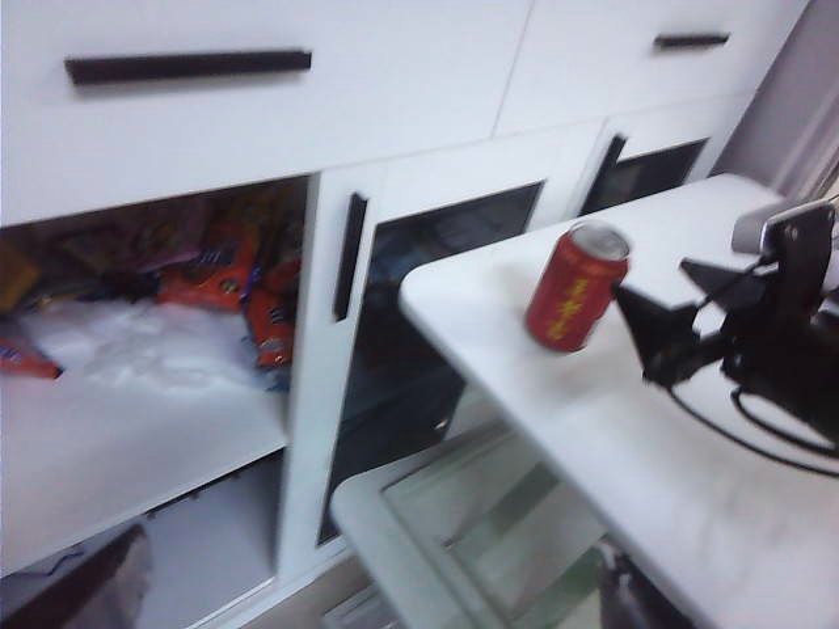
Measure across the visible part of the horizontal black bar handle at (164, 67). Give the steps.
Real size ≈ 14.7 cm
Edges: (67, 71), (310, 62)
Size in the image = √((310 − 67)² + (71 − 62)²) = 243 px
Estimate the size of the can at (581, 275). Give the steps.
Real size ≈ 12.2 cm
Edges: (547, 346), (607, 225)
Size in the image = √((607 − 547)² + (346 − 225)²) = 135 px
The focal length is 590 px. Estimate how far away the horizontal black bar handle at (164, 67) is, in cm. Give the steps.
Distance from the camera = focal length × real size ÷ size in the image = 590 × 14.7 ÷ 243 = 35.7 cm
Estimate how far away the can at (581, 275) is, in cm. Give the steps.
Distance from the camera = focal length × real size ÷ size in the image = 590 × 12.2 ÷ 135 = 53.3 cm
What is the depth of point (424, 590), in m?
0.78
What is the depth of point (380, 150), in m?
0.52
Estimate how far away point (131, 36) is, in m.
0.34
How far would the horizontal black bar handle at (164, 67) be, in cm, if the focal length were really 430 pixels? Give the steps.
Distance from the camera = focal length × real size ÷ size in the image = 430 × 14.7 ÷ 243 = 26.0 cm
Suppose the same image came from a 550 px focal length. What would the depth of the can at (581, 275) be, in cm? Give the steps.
Distance from the camera = focal length × real size ÷ size in the image = 550 × 12.2 ÷ 135 = 49.7 cm
